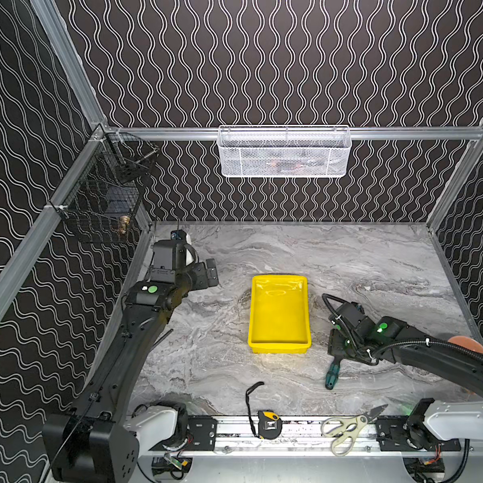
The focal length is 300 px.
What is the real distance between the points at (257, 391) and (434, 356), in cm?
49.2
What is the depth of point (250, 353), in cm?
89.5
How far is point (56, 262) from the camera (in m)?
0.75
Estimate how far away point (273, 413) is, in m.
0.77
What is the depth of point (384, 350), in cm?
58.2
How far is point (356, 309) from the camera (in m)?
0.67
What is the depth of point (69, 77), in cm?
80.9
